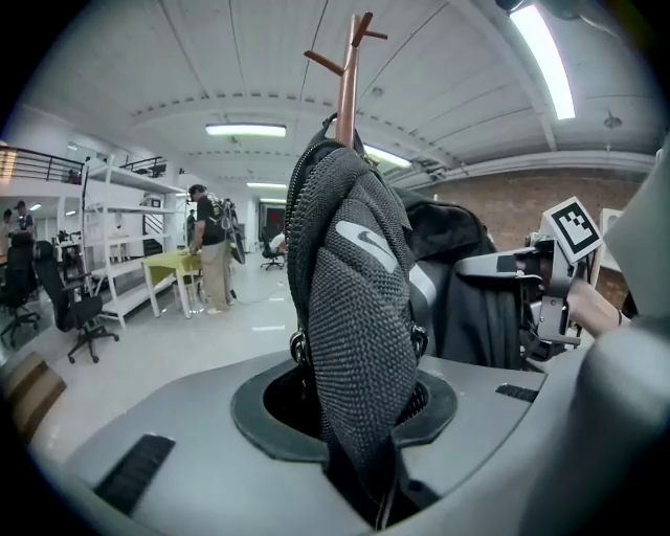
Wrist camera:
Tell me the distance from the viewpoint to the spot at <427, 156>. The depth is 232 centimetres.
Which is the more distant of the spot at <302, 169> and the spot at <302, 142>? The spot at <302, 142> is the more distant one.
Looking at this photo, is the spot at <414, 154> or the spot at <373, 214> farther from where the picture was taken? Looks like the spot at <414, 154>.
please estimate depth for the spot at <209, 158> The depth is 278 centimetres.
